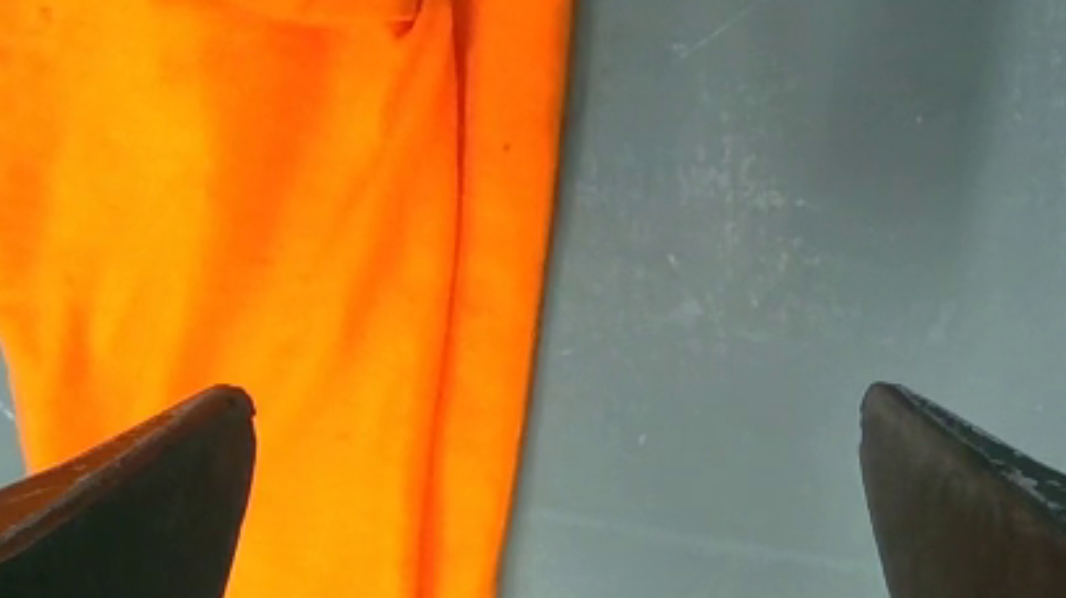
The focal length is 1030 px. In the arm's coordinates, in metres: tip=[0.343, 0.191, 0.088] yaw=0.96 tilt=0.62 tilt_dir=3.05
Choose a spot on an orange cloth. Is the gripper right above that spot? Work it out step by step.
Orange cloth: pixel (239, 103)
Going straight down, the gripper lands at: (675, 252)
Offset right in the image ≈ -0.089 m
Offset up in the image ≈ 0.028 m
Image right, in the arm's axes = (cos(yaw), sin(yaw)) = (cos(0.96), sin(0.96)) = (0.574, 0.819)
Image up, in the arm's axes = (-sin(yaw), cos(yaw)) = (-0.819, 0.574)
Move = offset right * image right + offset up * image up = -0.089 * (0.574, 0.819) + 0.028 * (-0.819, 0.574) = (-0.074, -0.057) m
New position = tip + move = (0.343, 0.191) + (-0.074, -0.057) = (0.269, 0.134) m
Distance to move = sqrt((-0.074)^2 + (-0.057)^2) = 0.093 m
Lined up (within 0.02 m)? 0.093 >= 0.02, so no
